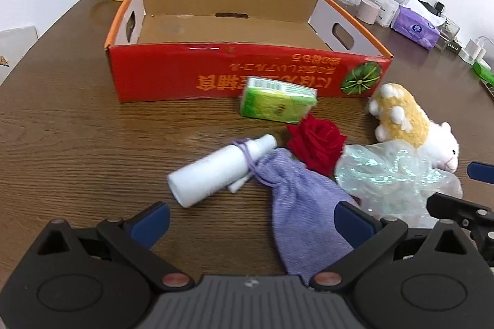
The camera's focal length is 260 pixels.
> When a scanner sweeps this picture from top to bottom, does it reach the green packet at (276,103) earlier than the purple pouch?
yes
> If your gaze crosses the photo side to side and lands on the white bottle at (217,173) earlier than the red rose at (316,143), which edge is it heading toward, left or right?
right
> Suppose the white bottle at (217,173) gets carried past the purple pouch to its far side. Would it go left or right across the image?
right
